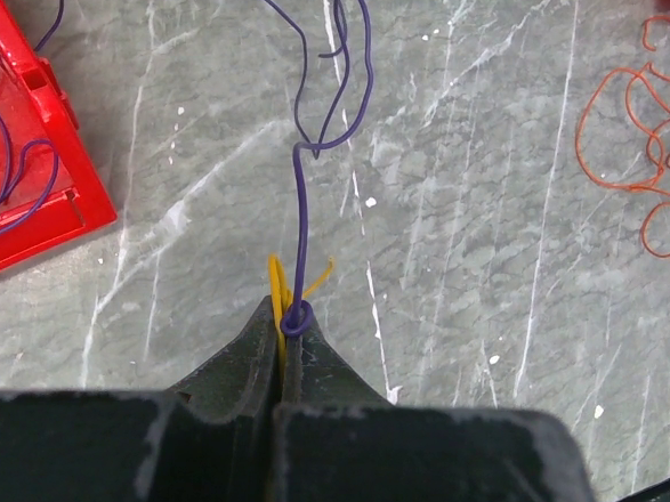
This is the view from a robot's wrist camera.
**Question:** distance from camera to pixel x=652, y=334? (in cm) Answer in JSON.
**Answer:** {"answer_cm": 40.8}

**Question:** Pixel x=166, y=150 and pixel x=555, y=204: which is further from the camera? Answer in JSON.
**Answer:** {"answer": "pixel x=555, y=204"}

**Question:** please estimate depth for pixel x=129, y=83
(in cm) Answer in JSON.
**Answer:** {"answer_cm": 26.8}

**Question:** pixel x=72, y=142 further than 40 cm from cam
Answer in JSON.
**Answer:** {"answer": false}

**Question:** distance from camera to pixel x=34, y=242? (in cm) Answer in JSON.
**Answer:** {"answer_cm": 21.8}

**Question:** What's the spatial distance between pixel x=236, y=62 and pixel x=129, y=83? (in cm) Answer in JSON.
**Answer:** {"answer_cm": 6.3}

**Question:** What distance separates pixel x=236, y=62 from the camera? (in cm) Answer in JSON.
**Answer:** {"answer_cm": 29.0}

